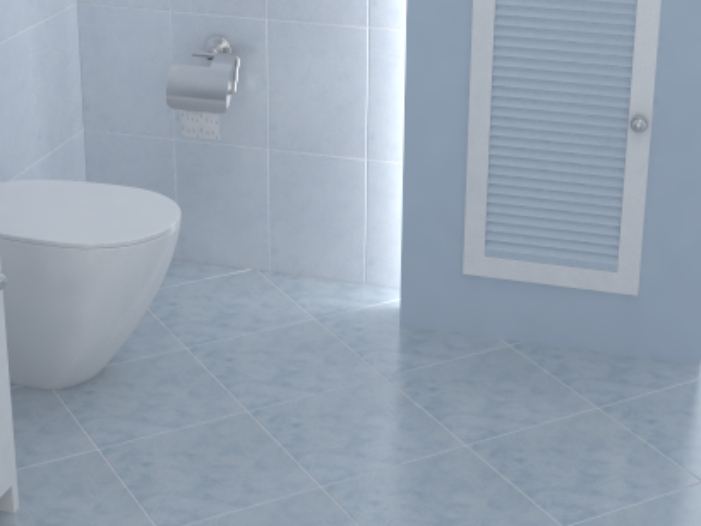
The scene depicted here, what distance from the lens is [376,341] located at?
11.6ft

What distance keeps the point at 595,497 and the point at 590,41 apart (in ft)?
3.16

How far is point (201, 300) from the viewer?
3.75m

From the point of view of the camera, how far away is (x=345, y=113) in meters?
3.68

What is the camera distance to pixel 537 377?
3.40 metres

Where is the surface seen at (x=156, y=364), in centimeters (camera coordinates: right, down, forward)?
(-44, 23, 344)

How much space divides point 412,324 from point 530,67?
70 cm

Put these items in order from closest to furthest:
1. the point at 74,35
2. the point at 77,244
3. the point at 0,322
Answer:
the point at 0,322 < the point at 77,244 < the point at 74,35

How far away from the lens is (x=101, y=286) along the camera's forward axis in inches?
123

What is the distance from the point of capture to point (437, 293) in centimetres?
357

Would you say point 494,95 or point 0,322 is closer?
point 0,322

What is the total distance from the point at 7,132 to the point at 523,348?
1.29 meters

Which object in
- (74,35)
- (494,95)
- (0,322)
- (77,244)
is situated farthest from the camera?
(74,35)

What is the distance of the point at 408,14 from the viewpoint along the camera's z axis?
3.33 metres

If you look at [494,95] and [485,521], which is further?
[494,95]

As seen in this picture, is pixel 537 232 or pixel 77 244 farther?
pixel 537 232

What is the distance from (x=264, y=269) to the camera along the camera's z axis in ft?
12.8

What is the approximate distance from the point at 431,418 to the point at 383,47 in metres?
0.92

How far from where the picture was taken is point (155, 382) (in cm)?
336

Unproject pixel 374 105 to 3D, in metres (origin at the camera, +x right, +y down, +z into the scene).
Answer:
(0.06, -0.38, 3.65)

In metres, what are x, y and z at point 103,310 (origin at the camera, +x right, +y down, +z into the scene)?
(-0.51, 0.10, 3.17)

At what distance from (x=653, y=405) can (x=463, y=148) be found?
2.29 feet

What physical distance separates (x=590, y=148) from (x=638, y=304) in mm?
381
